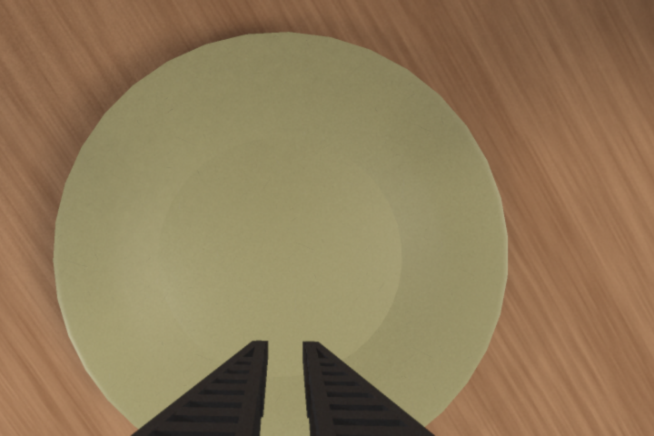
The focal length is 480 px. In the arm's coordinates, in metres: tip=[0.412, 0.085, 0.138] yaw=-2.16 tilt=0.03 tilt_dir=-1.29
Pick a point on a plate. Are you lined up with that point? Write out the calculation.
Plate: at (280, 230)
Where the gripper would land: (280, 261)
Offset right in the picture ≈ 0.000 m
Offset up in the picture ≈ 0.018 m
Picture right, in the arm's axes = (cos(yaw), sin(yaw)) = (cos(-2.16), sin(-2.16)) = (-0.556, -0.831)
Picture up, in the arm's axes = (-sin(yaw), cos(yaw)) = (0.831, -0.556)
Move = offset right · picture right + offset up · picture up = 0.000 · (-0.556, -0.831) + 0.018 · (0.831, -0.556) = (0.015, -0.010) m
Target = tip + move = (0.412, 0.085) + (0.015, -0.010) = (0.427, 0.075) m
Distance to move = √(0.015² + (-0.010)²) = 0.018 m
Lined up (within 0.02 m)? 0.018 < 0.02, so yes
